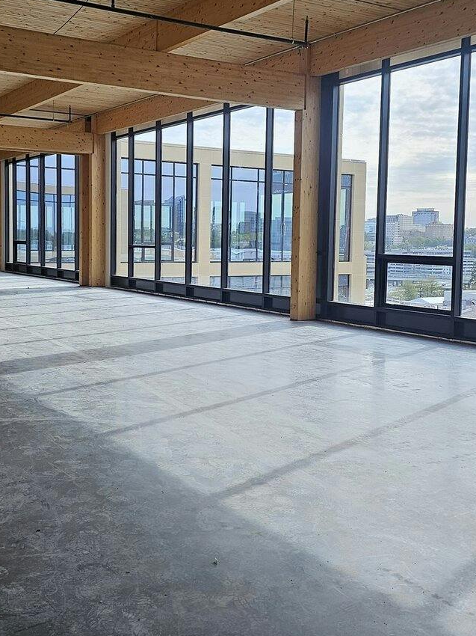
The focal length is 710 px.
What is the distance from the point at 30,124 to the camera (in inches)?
729

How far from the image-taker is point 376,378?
23.1 ft

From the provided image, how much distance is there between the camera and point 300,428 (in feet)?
17.1

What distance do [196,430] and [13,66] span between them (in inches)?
217

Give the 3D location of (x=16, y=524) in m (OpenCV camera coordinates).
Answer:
(-1.06, 0.98, 3.37)

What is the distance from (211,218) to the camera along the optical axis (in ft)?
46.4

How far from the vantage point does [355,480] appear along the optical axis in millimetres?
4142

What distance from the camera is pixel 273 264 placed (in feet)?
41.3

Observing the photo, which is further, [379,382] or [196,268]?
[196,268]

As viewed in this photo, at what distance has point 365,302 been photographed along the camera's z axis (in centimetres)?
1094

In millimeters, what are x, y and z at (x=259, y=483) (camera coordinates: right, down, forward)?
(114, 916, 4042)

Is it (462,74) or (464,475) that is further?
(462,74)

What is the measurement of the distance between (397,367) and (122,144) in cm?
1101

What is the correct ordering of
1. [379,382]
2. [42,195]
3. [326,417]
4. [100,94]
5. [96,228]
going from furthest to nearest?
[42,195]
[96,228]
[100,94]
[379,382]
[326,417]

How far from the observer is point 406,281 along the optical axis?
1024 centimetres

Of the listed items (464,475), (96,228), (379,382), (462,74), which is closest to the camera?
(464,475)

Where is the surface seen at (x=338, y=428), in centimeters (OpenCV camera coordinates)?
(72, 79, 526)

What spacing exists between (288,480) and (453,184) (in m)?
6.47

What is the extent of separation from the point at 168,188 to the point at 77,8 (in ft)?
20.2

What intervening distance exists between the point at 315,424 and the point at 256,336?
4.50 m

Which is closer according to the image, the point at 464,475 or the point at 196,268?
the point at 464,475

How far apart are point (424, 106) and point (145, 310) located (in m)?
5.84

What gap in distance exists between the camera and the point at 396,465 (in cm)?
445
